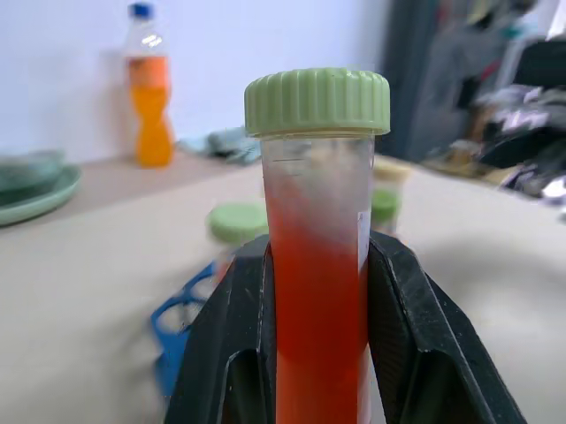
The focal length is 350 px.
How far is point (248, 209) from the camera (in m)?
0.199
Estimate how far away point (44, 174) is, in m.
0.426
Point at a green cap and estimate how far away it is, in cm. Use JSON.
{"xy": [317, 99], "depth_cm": 7.0}
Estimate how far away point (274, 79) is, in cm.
7.3
